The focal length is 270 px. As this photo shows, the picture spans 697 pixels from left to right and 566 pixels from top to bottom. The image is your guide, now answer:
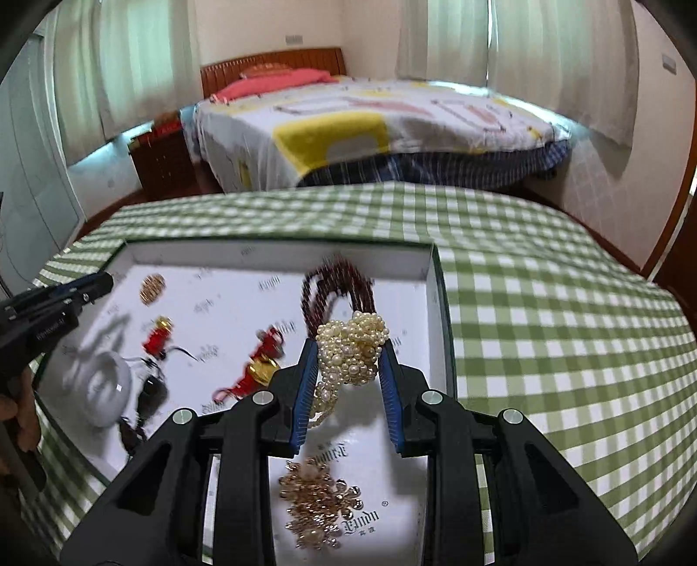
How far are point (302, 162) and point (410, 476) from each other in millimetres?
427

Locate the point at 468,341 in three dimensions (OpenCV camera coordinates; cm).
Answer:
(8.2, 4.1, 16.8)

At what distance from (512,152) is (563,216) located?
0.538m

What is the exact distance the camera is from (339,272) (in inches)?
7.70

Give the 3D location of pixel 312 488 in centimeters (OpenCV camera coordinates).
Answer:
(-1.7, 9.8, 9.9)

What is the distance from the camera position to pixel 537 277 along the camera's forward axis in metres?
0.200

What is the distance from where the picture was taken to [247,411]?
0.223 ft

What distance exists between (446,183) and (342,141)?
0.330 meters

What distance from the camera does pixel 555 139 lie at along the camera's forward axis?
0.828 metres

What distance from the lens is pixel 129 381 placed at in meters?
0.141

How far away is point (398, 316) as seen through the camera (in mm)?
183

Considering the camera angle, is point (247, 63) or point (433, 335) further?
point (247, 63)

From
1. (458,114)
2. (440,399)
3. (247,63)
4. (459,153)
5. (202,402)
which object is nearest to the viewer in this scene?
(440,399)

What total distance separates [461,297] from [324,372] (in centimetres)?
12.7

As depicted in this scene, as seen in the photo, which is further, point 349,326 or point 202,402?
point 202,402

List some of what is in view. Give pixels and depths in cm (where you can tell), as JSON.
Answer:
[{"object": "white bangle", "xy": [105, 385]}, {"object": "green checked tablecloth", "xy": [545, 327], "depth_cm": 16.8}]

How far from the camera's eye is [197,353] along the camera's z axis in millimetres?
167

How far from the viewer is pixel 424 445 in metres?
0.063
